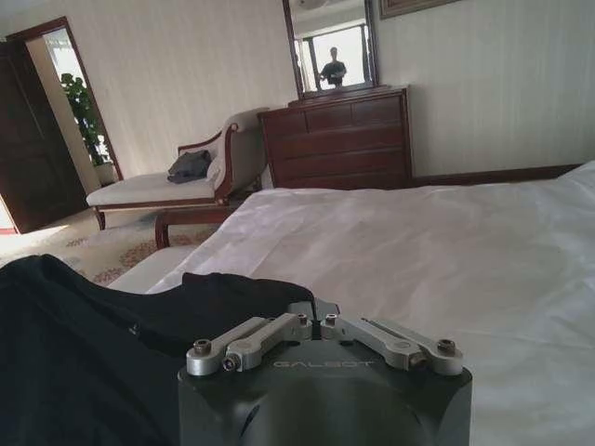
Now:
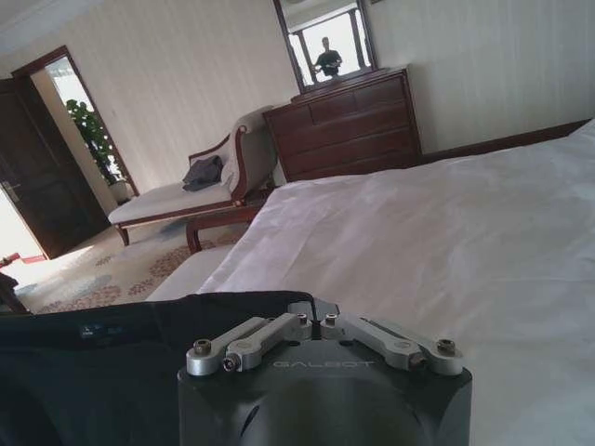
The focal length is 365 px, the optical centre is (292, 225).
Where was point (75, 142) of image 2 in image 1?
[65, 117]
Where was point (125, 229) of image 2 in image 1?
[102, 212]
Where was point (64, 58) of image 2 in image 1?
[63, 29]
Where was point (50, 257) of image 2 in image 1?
[21, 232]
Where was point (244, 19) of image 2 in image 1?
[251, 16]
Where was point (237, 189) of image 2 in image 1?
[221, 187]
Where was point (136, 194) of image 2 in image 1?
[120, 178]
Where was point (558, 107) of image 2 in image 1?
[551, 148]
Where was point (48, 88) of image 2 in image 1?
[43, 58]
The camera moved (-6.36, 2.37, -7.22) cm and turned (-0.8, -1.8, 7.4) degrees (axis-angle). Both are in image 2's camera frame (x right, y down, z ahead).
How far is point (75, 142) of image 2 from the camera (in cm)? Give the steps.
Same point in image 1: (65, 117)
Lens distortion: small
With the camera's turn undone = (65, 117) rotated by (0.8, 1.8, -7.4) degrees = (68, 143)
Disparity in x = 68 - 75 = -7 px, too small to triangulate
Depth ≈ 472.5 cm
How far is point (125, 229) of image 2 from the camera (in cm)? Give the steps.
Same point in image 1: (102, 212)
Lens distortion: small
With the camera's turn undone = (102, 212) rotated by (0.8, 1.8, -7.4) degrees = (116, 231)
Disparity in x = 116 - 125 = -9 px, too small to triangulate
Depth ≈ 385.0 cm
